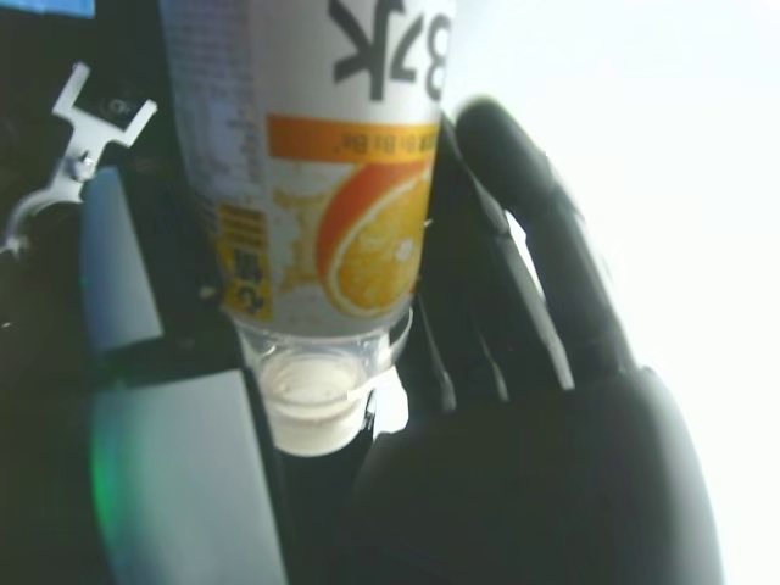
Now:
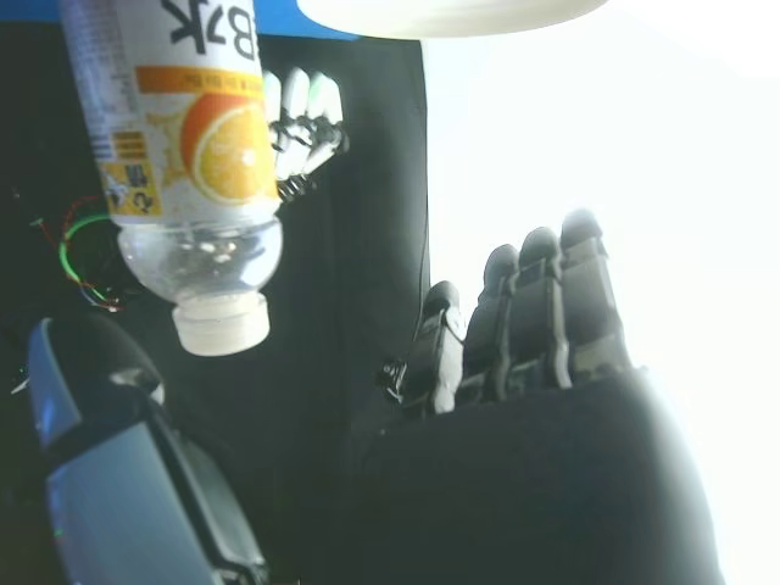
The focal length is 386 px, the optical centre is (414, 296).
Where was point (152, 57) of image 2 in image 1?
moved
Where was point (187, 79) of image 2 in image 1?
moved
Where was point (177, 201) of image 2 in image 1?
moved
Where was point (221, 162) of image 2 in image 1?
moved
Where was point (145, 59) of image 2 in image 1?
moved
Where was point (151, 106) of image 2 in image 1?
moved
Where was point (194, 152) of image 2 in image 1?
moved
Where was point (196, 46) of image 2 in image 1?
moved
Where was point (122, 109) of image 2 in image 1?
moved
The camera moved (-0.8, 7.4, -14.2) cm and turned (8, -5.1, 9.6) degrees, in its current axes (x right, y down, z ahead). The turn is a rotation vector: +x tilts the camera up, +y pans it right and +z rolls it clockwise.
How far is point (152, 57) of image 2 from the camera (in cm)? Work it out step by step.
Match in image 1: it moved, so can't triangulate
Depth ~ 10.8 cm
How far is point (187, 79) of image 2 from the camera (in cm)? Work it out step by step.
Match in image 1: it moved, so can't triangulate
Depth ~ 11.3 cm
